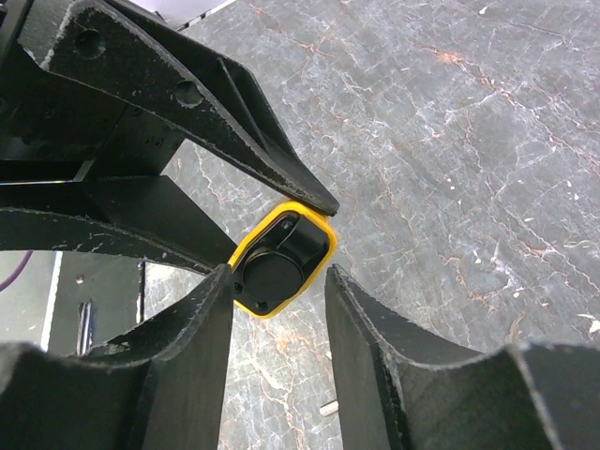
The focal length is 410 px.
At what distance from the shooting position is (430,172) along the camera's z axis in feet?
1.056

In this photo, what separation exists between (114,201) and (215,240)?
0.048m

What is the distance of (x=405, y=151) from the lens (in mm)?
340

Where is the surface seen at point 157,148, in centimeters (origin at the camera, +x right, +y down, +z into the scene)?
(-6.7, -3.5, 18.5)

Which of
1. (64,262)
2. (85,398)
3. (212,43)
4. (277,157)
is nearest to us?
(85,398)

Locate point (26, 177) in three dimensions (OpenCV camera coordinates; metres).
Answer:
(-0.100, -0.017, 0.143)

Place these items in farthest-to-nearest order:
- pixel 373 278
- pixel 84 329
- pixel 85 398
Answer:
1. pixel 84 329
2. pixel 373 278
3. pixel 85 398

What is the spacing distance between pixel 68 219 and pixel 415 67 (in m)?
0.334

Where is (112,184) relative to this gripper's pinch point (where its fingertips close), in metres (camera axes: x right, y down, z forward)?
(-0.072, -0.034, 0.018)

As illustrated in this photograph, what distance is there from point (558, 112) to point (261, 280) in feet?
0.902

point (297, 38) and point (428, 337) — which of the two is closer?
point (428, 337)

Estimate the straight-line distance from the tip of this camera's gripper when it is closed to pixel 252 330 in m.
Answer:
0.188

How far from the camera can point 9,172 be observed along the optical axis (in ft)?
0.446

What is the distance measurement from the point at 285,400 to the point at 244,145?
211mm

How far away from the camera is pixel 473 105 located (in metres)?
0.334

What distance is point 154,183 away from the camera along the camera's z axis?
7.57 inches

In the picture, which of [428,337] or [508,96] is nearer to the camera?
[428,337]

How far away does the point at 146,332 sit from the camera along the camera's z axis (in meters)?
0.083

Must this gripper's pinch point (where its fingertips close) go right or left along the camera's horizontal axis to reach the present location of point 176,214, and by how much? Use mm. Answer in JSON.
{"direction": "left", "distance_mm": 48}

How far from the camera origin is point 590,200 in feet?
0.884

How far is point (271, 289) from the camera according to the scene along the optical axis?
0.153 metres

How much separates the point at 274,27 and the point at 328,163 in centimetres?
22.8

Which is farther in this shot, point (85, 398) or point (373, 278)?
point (373, 278)

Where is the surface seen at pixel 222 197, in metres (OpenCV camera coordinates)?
(-0.077, -0.027, 0.398)

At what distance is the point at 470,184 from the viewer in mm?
306

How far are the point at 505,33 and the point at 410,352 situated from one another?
37.1 centimetres

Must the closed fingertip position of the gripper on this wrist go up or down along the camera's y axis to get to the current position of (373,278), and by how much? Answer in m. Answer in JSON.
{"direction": "down", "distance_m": 0.023}
